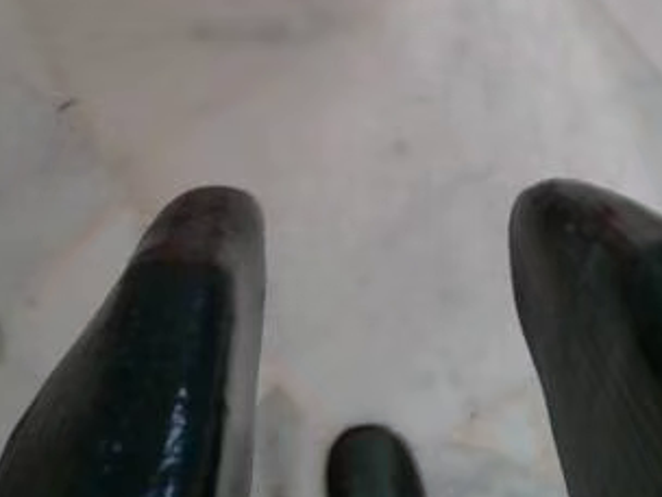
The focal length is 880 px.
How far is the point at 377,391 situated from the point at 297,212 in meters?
0.151

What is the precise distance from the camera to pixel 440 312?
2.268ft

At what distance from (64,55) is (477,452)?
19.17 inches

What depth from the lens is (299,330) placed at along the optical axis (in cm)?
69.8

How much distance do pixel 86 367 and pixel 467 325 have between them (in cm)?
63.7

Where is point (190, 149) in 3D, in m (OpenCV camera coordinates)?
(-0.119, -0.083, 0.737)

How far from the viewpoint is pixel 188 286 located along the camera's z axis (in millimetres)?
71

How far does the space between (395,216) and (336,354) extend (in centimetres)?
11.6

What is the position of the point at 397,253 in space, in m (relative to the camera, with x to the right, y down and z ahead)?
(0.051, 0.004, 0.700)

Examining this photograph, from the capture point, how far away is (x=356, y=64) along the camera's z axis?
727 millimetres

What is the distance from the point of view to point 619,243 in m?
0.079

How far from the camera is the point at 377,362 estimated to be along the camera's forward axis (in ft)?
2.265

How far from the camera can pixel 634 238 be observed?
0.078 metres

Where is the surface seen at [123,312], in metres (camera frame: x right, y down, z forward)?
(-0.016, 0.005, 0.069)

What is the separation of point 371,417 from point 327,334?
6.9 centimetres

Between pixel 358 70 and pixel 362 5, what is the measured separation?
0.058m

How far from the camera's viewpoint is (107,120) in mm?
761

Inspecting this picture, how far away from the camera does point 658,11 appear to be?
2.335ft
